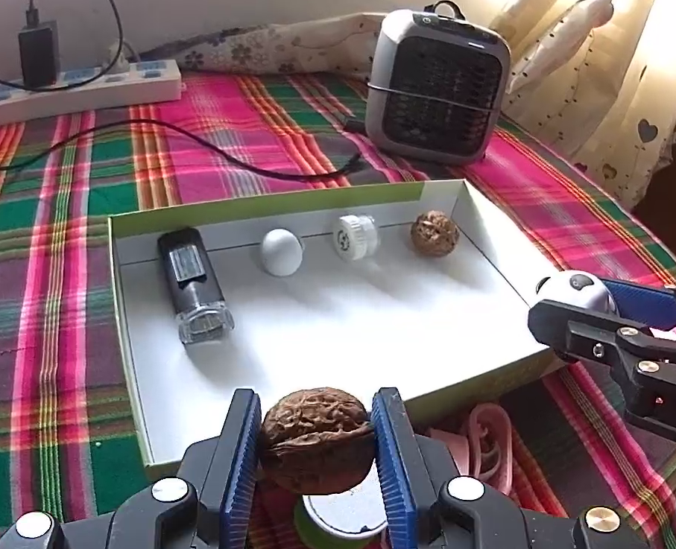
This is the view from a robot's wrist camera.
Please tell me the depth of the pink clip at (487, 438) as seen from the camera. (in cm) No need to be exact.
Answer:
~19 cm
Farther one, pixel (264, 137) or the brown walnut at (315, 438)?
Answer:
pixel (264, 137)
Of the two, the white ribbed cap at (356, 237) and the black cylinder at (194, 285), which one is farther back?
Answer:
the white ribbed cap
Pixel (624, 296) and the white knob at (282, 252): which one is nearer to the camera?
Answer:
pixel (624, 296)
Please tell me the depth of pixel (79, 72) as seen from the camera. (in cm) No need to be exact.
Answer:
~41 cm
